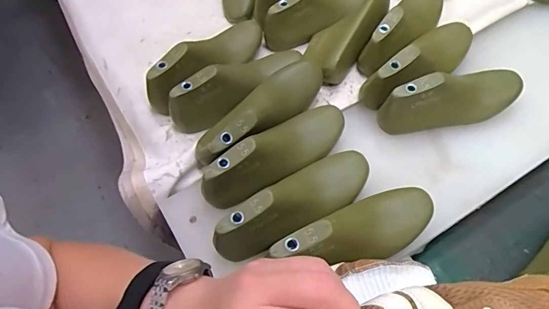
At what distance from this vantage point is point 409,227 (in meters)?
0.509

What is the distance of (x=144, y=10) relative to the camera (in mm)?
733

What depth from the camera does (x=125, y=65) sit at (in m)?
0.678

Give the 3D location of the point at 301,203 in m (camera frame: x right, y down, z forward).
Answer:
(0.033, 0.060, 0.492)

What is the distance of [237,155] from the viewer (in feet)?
1.653

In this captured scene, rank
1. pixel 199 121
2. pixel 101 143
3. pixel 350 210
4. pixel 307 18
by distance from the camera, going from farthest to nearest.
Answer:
pixel 101 143
pixel 307 18
pixel 199 121
pixel 350 210

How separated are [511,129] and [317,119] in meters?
0.293

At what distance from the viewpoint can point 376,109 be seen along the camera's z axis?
627mm

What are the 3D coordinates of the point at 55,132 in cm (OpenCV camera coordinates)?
(-80.5, -8.1, 147.8)

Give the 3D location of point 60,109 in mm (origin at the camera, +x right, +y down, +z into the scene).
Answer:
(-852, -180, 1599)

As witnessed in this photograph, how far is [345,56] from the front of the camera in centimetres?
65.3

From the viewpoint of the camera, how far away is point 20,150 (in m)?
1.464

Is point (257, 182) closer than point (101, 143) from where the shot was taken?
Yes

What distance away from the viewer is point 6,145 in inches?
57.55

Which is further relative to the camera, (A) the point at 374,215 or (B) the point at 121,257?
(A) the point at 374,215

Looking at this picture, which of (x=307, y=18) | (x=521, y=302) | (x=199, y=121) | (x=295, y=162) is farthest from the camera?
(x=307, y=18)

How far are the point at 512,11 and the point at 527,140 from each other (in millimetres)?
294

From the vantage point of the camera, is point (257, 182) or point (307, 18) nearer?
point (257, 182)

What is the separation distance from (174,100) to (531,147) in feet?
1.717

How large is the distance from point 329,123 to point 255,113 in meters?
0.120

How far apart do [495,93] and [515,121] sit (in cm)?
5.1

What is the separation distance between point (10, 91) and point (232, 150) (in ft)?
5.026

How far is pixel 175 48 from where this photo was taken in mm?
588
